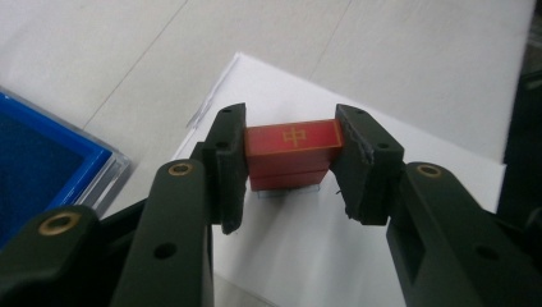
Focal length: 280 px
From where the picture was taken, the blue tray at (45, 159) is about 4.8 inches away.
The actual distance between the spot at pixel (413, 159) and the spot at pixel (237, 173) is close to 3.9 inches.
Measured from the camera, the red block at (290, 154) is 3.9 inches away.
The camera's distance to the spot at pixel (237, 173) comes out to 3.3 inches.
